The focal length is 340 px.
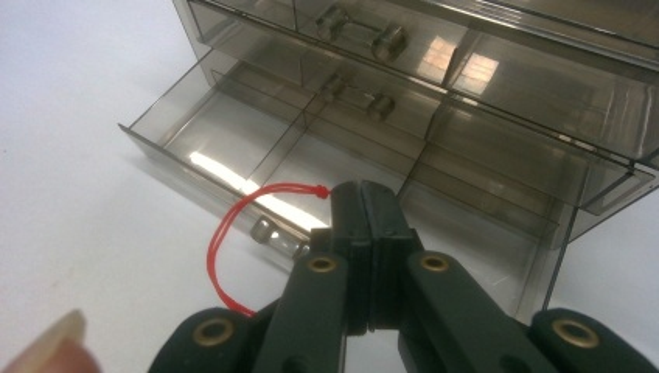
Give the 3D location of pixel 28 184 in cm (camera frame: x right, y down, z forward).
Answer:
(-18.2, -0.1, 20.4)

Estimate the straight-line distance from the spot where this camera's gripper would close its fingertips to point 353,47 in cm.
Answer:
6.9

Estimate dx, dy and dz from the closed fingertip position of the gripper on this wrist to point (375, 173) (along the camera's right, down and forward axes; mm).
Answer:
(19, -14, 87)

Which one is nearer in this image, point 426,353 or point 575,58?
point 426,353

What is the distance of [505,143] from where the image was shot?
0.139 meters

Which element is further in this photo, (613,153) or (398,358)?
(398,358)

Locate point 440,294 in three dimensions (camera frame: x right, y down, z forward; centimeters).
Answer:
(2.0, 2.0, 6.1)

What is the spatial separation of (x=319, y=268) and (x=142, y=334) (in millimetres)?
133

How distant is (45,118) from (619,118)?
1.029 ft

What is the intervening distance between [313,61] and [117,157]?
5.57 inches

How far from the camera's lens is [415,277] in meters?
0.067

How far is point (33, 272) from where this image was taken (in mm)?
176

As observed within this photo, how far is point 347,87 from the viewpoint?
0.529ft

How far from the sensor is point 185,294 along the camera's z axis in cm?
16.8

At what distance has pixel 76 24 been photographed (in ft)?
0.927

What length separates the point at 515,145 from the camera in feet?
0.450

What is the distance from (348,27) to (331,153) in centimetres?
8.5

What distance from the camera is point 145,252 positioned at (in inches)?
7.07

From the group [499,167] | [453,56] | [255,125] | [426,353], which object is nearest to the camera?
[426,353]

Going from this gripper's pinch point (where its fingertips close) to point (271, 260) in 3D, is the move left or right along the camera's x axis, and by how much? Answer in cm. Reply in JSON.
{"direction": "left", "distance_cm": 3.9}

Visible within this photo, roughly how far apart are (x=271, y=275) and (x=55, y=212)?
0.134 m

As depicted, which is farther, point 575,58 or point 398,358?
point 398,358

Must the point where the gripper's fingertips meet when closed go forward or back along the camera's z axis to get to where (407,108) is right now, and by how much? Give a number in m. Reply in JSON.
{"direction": "forward", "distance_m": 0.040}

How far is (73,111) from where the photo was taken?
233mm

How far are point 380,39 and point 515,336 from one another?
0.107m

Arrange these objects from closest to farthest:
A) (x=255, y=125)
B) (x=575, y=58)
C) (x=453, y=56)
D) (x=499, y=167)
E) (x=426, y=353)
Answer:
(x=426, y=353)
(x=575, y=58)
(x=453, y=56)
(x=499, y=167)
(x=255, y=125)

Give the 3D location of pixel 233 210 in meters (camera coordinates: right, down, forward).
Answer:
(-0.053, 0.014, 0.190)
